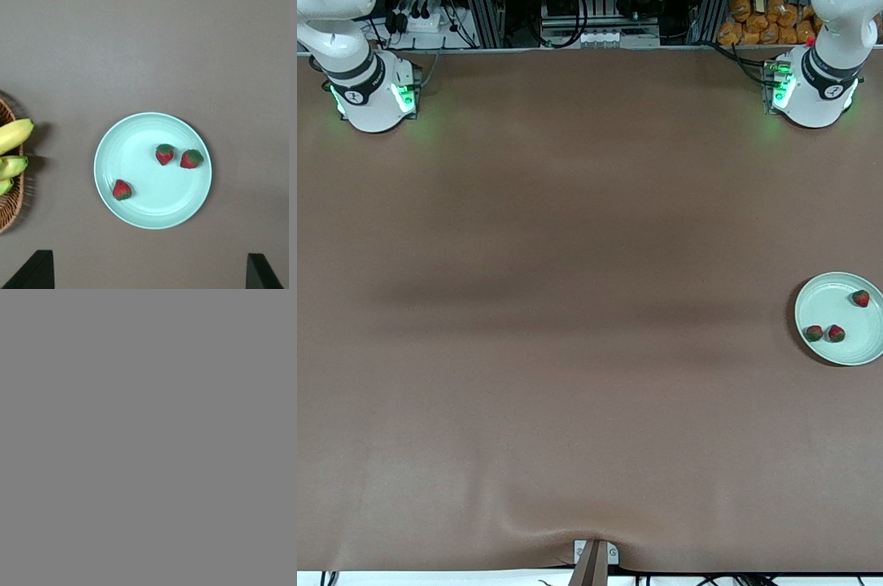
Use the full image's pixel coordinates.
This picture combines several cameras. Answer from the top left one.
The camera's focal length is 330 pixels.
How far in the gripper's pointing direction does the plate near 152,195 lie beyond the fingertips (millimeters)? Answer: about 405 mm
